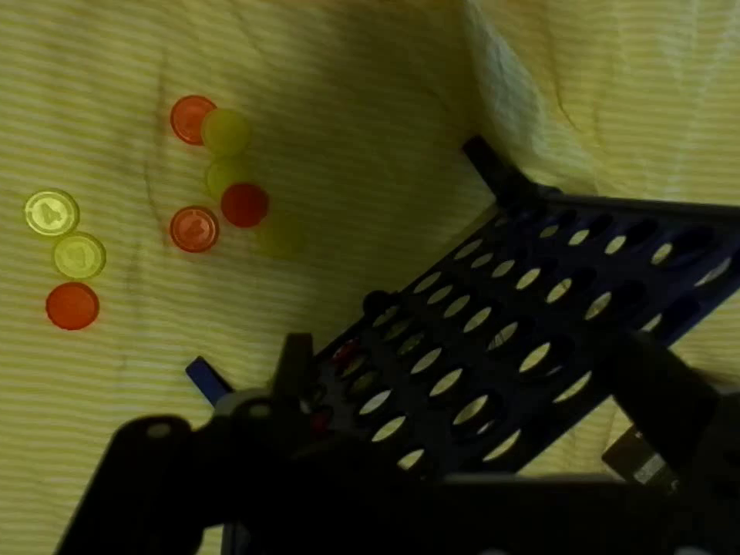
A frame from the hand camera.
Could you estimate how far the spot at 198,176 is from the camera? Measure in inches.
It's 14.8 inches away.
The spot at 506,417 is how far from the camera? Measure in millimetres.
That's 183 millimetres.
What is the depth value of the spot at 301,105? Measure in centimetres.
Depth: 37.8 centimetres.
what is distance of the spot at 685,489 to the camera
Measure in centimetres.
Depth: 8.5 centimetres.
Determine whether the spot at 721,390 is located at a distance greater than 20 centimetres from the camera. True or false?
true
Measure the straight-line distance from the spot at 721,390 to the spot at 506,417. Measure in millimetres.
359 millimetres
